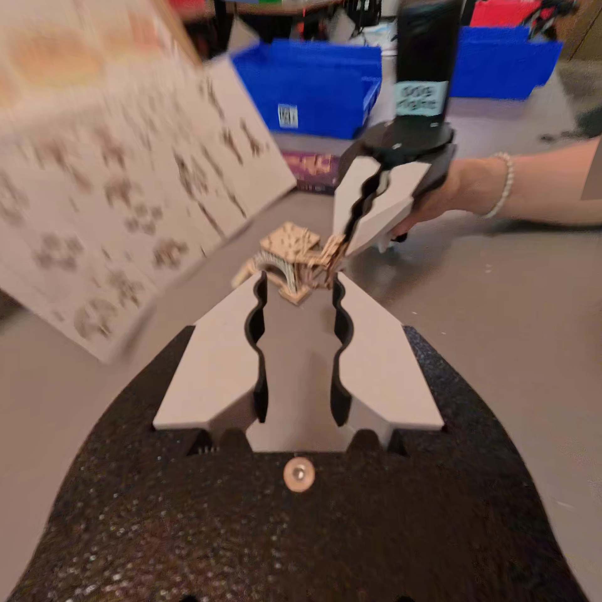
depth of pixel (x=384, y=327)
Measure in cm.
9cm.
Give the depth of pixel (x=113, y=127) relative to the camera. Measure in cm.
24cm.
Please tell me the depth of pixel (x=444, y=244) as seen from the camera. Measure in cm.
31cm.
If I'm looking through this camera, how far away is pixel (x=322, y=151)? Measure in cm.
47cm.
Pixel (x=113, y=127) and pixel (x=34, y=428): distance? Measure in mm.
272mm.
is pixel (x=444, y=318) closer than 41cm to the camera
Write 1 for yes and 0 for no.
1
